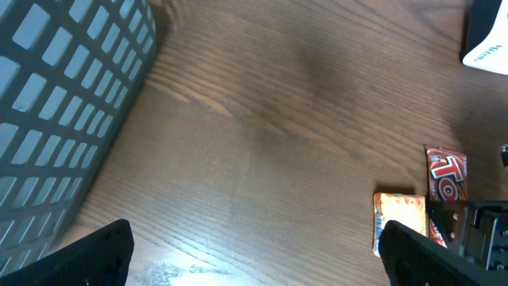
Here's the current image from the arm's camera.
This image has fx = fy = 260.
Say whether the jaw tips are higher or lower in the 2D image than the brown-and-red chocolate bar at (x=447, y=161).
Lower.

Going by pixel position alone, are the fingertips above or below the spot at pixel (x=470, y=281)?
Above.

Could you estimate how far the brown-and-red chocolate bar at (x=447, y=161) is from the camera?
34.0 centimetres.

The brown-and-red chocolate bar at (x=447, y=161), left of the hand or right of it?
Right.

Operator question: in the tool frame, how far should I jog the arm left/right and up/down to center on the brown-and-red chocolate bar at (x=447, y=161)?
Right: 25.5 centimetres, then down: 9.9 centimetres.

